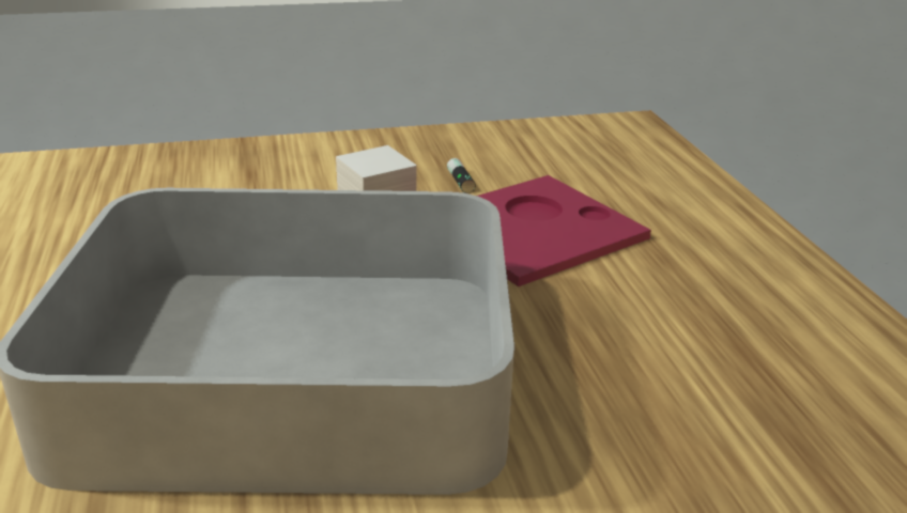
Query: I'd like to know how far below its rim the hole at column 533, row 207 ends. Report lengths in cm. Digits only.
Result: 0.7
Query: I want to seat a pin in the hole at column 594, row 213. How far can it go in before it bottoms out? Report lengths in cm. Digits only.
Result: 0.5
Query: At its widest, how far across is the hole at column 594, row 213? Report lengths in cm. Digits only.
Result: 2.7
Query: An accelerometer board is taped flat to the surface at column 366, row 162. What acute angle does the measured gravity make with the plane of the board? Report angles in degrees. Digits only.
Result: 90
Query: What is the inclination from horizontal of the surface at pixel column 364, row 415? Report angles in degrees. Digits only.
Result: 90
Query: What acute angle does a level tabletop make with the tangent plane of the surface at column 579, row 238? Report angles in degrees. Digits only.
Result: 0
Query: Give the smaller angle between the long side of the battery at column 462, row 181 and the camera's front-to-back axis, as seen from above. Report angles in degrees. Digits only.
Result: 16
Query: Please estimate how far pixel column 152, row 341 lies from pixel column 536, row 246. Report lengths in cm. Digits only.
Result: 29.8
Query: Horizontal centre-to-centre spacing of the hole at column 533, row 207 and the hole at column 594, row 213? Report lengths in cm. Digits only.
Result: 5.2
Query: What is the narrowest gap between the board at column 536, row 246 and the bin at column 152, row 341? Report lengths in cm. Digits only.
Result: 2.2
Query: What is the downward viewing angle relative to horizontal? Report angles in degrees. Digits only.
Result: 29
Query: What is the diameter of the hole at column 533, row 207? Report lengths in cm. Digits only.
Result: 5.0
